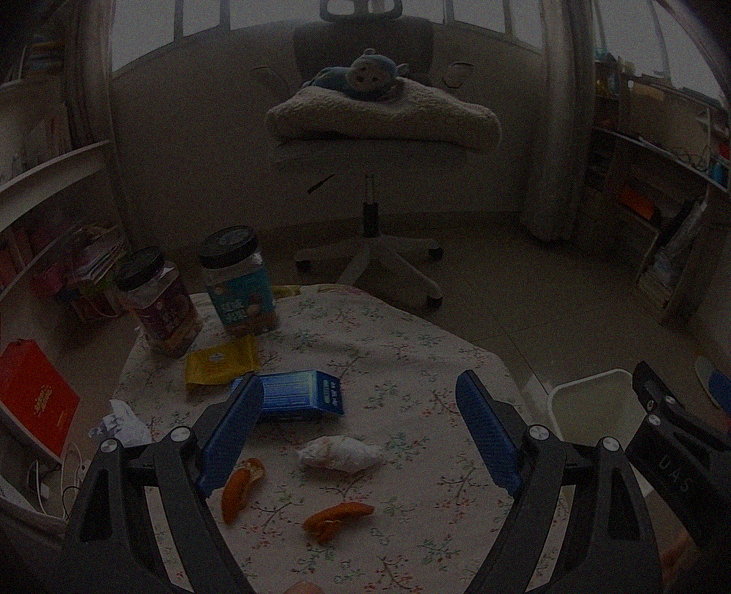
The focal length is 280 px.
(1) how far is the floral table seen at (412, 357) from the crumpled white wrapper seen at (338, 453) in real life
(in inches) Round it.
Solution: 7
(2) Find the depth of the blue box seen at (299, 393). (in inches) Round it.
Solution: 12
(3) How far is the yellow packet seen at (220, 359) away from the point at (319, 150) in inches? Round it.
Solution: 18
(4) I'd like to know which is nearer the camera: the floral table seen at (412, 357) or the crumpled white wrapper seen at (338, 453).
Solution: crumpled white wrapper
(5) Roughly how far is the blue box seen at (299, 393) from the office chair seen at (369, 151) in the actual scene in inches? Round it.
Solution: 19
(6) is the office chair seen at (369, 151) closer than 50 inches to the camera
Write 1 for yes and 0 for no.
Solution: 1
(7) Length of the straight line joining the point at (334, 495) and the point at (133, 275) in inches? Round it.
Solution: 15
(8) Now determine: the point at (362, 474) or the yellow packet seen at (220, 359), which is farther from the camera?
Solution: yellow packet seen at (220, 359)
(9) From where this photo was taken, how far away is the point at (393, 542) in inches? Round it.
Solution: 8
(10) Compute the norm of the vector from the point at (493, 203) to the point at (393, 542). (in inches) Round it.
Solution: 60
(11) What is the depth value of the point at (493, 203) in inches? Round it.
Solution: 53
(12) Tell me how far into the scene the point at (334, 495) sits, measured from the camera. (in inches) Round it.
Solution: 10
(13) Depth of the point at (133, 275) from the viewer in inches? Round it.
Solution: 12
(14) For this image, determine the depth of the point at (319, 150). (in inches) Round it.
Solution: 21
